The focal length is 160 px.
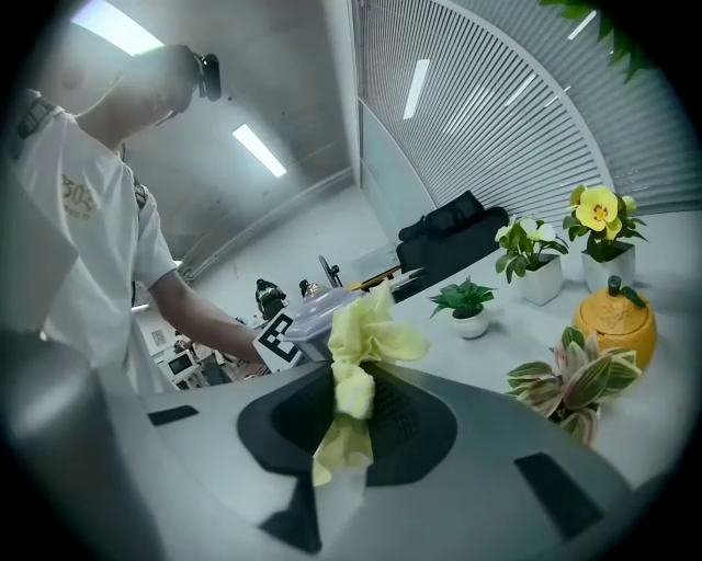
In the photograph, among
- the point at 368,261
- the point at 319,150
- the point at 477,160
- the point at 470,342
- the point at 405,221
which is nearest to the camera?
the point at 470,342

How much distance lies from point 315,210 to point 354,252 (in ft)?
4.215

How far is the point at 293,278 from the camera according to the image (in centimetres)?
360.6

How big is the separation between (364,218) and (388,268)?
212.6 centimetres

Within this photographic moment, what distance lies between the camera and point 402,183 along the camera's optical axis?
153.4cm

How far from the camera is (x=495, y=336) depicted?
0.195m

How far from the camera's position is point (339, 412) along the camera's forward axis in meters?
0.083

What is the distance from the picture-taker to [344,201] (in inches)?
134.02

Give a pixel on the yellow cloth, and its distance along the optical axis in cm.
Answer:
(368,335), 10.2 cm

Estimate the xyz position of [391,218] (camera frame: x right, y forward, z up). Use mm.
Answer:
(678, 2482, 935)

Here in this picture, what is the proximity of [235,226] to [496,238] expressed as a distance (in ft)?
14.524

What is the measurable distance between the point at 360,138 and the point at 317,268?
2.549 m

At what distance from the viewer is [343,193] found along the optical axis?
339.5 centimetres

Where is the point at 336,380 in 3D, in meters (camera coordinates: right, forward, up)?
(-0.007, 0.091, -0.063)

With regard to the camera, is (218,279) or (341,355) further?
(218,279)

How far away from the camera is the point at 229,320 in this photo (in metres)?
0.248

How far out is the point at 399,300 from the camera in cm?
108.2

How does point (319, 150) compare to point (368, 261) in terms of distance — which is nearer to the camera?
point (368, 261)
